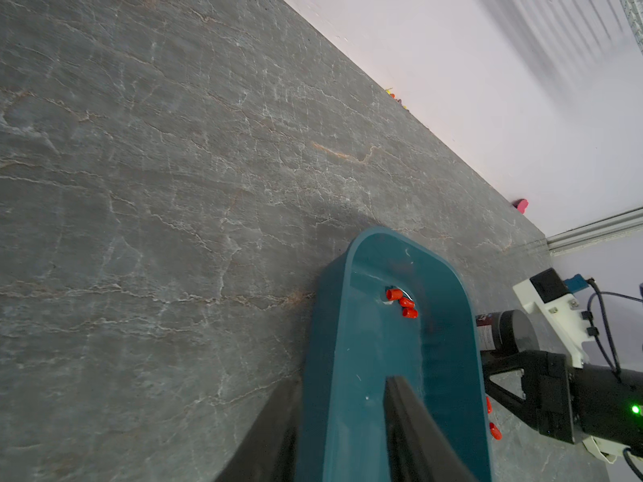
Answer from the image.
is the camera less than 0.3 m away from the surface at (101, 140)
yes

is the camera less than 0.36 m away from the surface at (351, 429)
yes

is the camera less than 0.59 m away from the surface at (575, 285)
yes

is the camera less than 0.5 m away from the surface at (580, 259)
no

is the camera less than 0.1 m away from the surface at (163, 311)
no

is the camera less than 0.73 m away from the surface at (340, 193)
yes

